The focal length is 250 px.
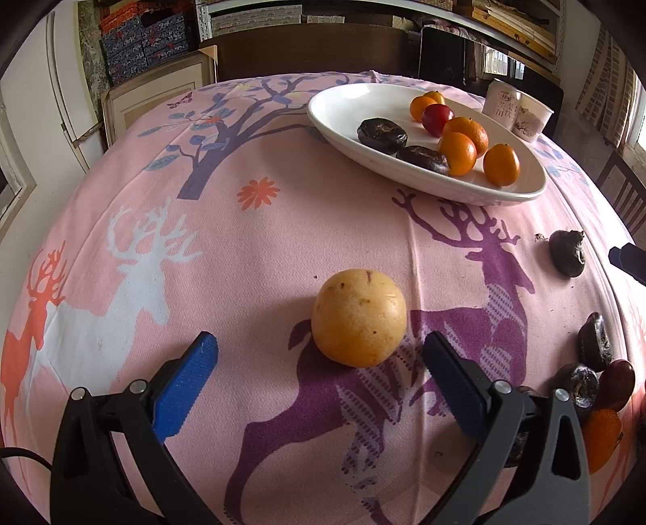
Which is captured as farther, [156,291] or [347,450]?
[156,291]

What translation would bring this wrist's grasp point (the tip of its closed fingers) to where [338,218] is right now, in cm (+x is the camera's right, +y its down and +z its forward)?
(1.2, -6.5, 2.8)

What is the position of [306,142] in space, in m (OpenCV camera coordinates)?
(-0.013, -0.117, 0.216)

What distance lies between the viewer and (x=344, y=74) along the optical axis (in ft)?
1.25

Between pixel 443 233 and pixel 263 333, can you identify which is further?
pixel 443 233

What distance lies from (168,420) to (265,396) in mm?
46

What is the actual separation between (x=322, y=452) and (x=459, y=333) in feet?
0.29

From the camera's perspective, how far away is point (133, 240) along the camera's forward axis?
0.15 meters

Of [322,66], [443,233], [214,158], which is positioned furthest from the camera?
[322,66]

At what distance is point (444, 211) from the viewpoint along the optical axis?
164 mm

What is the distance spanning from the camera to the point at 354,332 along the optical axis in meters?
0.09

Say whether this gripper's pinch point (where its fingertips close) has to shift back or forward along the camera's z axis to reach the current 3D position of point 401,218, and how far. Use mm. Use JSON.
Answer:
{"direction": "forward", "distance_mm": 28}

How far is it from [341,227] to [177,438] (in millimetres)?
151

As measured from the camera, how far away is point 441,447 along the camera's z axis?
81 millimetres

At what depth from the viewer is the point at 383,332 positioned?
0.295 feet

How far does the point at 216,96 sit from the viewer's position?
341mm

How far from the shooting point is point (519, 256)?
142mm

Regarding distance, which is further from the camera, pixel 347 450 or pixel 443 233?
pixel 443 233

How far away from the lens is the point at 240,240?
149 mm

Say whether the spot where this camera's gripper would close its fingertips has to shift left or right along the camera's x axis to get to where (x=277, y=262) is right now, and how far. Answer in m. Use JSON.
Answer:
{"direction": "left", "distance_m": 0.023}

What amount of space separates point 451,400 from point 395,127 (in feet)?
0.66

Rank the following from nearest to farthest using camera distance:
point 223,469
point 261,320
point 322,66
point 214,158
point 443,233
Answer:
point 223,469 < point 261,320 < point 443,233 < point 214,158 < point 322,66

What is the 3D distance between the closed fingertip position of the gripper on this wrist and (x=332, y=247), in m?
0.05

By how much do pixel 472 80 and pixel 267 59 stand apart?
2132 millimetres

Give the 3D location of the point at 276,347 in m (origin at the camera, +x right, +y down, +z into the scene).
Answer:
(-0.021, 0.038, 0.112)

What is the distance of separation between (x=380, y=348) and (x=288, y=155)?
0.18 meters

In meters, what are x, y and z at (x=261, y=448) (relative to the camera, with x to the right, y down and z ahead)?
(-0.025, 0.079, 0.084)
